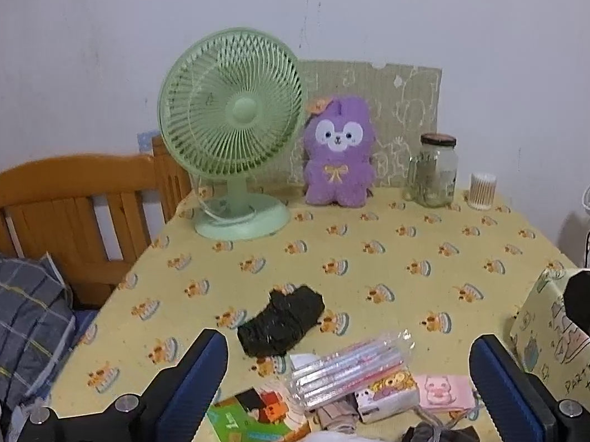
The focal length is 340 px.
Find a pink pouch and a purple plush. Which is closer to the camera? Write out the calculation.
Pink pouch: at (443, 391), depth: about 27.2 cm
Purple plush: at (337, 152), depth: about 62.1 cm
Depths: 27.2 < 62.1
Closer to the camera: pink pouch
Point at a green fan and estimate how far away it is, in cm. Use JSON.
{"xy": [231, 130], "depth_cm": 41.1}
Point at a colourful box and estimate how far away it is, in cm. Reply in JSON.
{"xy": [254, 425], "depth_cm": 22.6}
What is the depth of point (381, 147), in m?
0.72
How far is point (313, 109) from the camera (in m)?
0.65
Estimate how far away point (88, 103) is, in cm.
58.7
